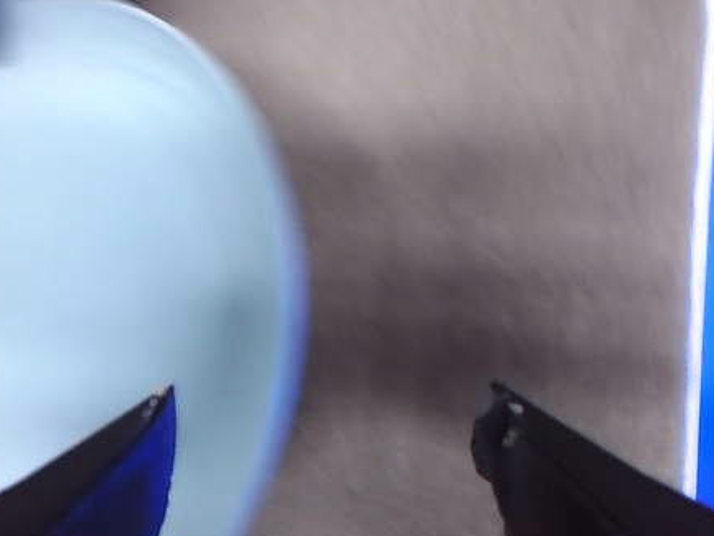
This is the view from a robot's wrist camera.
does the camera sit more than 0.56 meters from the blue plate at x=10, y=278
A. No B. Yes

A

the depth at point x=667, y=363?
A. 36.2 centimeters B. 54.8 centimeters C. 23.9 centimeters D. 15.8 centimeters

C

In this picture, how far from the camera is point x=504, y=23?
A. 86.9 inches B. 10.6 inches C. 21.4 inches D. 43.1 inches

B

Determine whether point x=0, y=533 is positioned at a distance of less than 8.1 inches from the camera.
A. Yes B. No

A

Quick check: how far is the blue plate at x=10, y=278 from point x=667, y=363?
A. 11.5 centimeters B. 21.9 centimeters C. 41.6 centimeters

B

